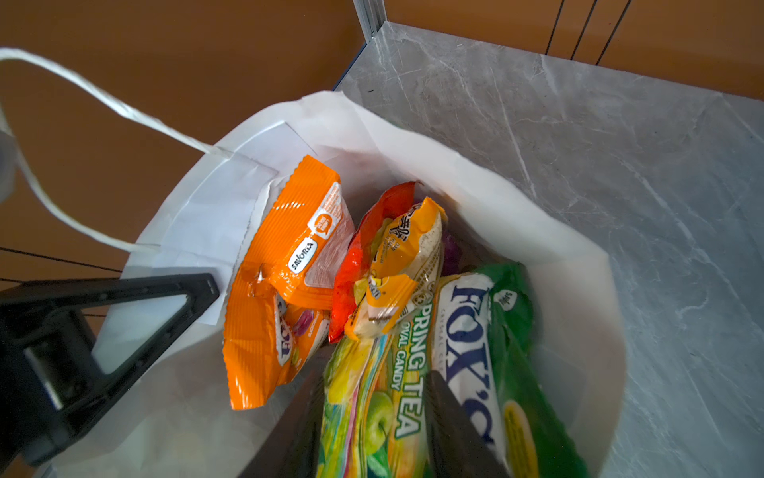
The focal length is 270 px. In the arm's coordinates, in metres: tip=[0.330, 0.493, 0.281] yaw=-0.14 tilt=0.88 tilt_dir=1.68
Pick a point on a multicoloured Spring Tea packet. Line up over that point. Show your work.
Multicoloured Spring Tea packet: pixel (372, 413)
Going straight down, the gripper lands at: (397, 377)
Gap right in the picture ≈ -0.012 m
Gap up in the picture ≈ -0.015 m
Picture right, in the arm's axes = (cos(yaw), sin(yaw)) = (cos(-0.14), sin(-0.14)) = (0.990, -0.140)
Picture up, in the arm's axes = (-sin(yaw), cos(yaw)) = (0.140, 0.990)
Move = gap right × picture right + gap up × picture up = -0.012 × (0.990, -0.140) + (-0.015) × (0.140, 0.990) = (-0.014, -0.013) m
New position = tip + move = (0.330, 0.493) + (-0.014, -0.013) = (0.316, 0.480) m
Distance to move = √((-0.014)² + (-0.013)²) = 0.019 m
Lined up before the move (within 0.02 m)? 0.019 < 0.02, so yes
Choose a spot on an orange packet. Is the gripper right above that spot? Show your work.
Orange packet: pixel (285, 248)
Going straight down, the gripper lands at: (397, 377)
Gap right in the picture ≈ -0.059 m
Gap up in the picture ≈ 0.060 m
Picture right, in the arm's axes = (cos(yaw), sin(yaw)) = (cos(-0.14), sin(-0.14)) = (0.990, -0.140)
Picture up, in the arm's axes = (-sin(yaw), cos(yaw)) = (0.140, 0.990)
Move = gap right × picture right + gap up × picture up = -0.059 × (0.990, -0.140) + 0.060 × (0.140, 0.990) = (-0.050, 0.068) m
New position = tip + move = (0.330, 0.493) + (-0.050, 0.068) = (0.280, 0.561) m
Distance to move = √((-0.050)² + 0.068²) = 0.084 m
Lined up (within 0.02 m)? 0.084 ≥ 0.02, so no
